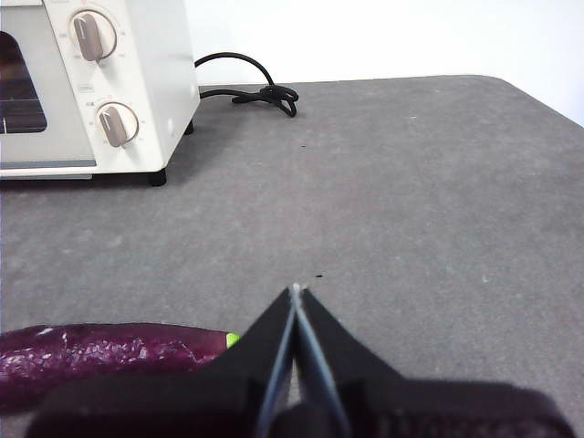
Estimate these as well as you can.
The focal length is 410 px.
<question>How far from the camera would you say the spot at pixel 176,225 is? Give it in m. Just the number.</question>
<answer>0.379</answer>
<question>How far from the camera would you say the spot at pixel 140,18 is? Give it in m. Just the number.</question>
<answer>0.358</answer>
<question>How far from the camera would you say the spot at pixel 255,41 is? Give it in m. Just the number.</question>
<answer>0.719</answer>
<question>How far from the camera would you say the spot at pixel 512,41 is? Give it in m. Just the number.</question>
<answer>0.724</answer>
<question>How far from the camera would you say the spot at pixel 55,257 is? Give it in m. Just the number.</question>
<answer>0.344</answer>
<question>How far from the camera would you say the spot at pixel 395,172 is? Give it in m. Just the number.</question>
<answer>0.459</answer>
